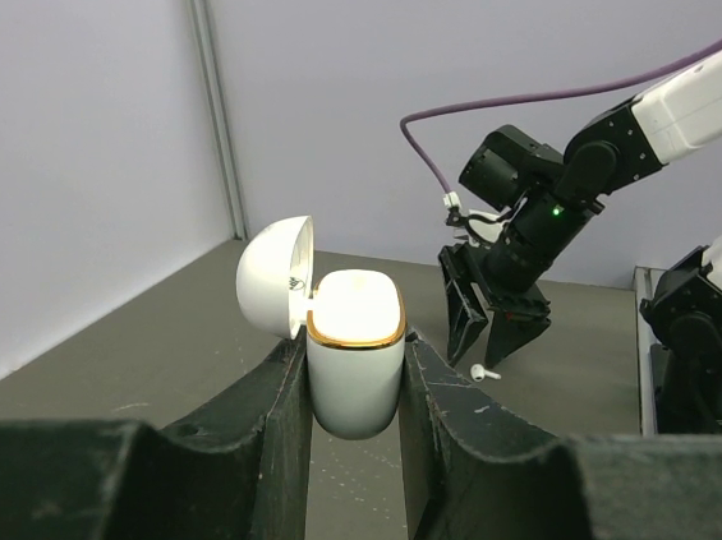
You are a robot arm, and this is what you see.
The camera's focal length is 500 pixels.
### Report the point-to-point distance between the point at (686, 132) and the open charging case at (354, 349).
371 mm

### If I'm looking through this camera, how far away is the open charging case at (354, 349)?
106 mm

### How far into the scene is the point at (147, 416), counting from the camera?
529 mm

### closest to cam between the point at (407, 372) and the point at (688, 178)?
the point at (407, 372)

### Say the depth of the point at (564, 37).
658 mm

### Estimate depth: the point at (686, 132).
364 mm

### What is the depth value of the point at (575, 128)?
694 mm

